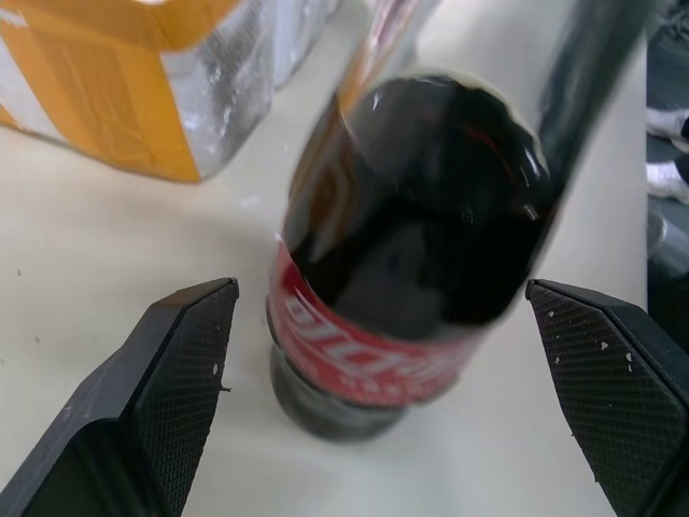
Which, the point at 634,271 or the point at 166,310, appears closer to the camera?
the point at 166,310

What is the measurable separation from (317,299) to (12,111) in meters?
0.189

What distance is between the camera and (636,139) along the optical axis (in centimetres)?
22.8

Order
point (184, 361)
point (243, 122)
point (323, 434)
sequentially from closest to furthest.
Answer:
point (184, 361) → point (323, 434) → point (243, 122)

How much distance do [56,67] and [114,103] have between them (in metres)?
0.022

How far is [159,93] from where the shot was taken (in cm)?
14.4

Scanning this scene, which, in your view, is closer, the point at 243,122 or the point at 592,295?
the point at 592,295

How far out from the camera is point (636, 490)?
0.215ft

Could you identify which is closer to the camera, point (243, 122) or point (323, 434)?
point (323, 434)

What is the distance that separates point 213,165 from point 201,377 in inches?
5.30

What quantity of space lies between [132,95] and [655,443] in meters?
0.171

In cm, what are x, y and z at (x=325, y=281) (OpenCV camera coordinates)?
(-0.3, 0.4, 7.6)

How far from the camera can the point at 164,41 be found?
4.93 inches

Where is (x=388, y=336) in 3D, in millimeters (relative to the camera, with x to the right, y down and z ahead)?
(8, 15, 83)

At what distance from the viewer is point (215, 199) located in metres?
0.192

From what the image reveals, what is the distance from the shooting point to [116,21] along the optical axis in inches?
4.79

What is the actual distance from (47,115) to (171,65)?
8.4 centimetres

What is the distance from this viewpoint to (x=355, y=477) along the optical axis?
0.140m

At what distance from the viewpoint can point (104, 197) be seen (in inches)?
7.21

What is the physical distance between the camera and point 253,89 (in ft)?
0.653

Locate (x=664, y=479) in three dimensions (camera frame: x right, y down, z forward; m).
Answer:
(0.046, 0.032, 0.060)

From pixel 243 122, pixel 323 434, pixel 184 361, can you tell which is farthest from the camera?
pixel 243 122

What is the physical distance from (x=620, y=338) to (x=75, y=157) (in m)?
0.216
